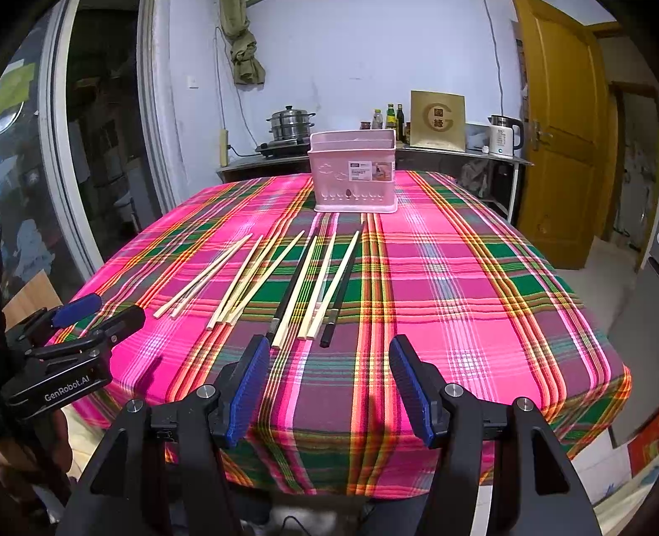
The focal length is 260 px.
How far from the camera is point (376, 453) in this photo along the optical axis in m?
0.133

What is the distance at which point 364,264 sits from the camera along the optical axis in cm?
29.1

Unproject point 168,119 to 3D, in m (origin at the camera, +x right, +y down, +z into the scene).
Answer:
(-0.832, -0.782, 0.976)

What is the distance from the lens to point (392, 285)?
0.252 m

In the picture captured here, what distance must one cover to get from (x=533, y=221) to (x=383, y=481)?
1722 millimetres

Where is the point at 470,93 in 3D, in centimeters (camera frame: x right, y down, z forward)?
(94.7, -118.3, 123.8)

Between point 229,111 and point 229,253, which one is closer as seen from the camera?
point 229,253

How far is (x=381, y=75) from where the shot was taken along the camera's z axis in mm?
1328

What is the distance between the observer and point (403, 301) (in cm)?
23.2

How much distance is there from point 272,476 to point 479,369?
0.188 metres

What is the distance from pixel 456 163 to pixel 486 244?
1465 millimetres

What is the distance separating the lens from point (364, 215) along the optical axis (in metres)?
0.415

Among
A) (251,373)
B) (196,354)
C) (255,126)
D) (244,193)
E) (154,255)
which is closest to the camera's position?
(251,373)

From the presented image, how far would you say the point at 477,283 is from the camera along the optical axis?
9.47 inches

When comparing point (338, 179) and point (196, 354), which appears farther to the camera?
point (338, 179)

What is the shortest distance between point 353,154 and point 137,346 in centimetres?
39.7

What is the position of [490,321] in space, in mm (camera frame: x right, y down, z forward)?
(143, 47, 193)

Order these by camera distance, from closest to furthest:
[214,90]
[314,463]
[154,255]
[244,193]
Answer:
[314,463]
[154,255]
[244,193]
[214,90]

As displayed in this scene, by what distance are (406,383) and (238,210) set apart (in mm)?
511

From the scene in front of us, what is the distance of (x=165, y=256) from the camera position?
368 mm

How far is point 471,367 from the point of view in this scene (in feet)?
0.524

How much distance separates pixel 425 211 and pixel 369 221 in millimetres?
109

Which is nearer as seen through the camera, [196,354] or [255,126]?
[196,354]
